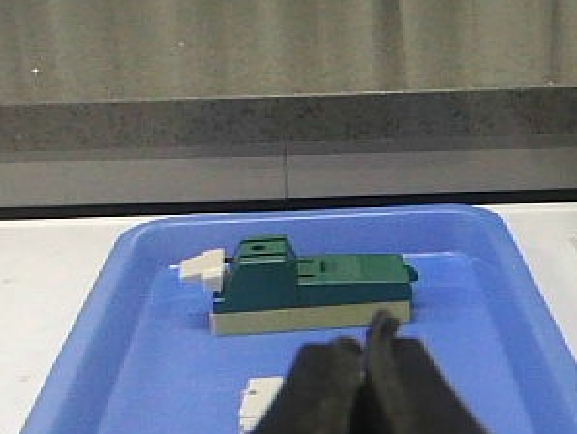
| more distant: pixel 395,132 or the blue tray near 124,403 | Pixel 395,132. |
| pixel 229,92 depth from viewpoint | 29.0 in. |
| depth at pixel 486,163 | 28.7 in. |
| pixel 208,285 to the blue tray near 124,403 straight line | 3.3 in. |
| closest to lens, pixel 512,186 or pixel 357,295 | Pixel 357,295. |
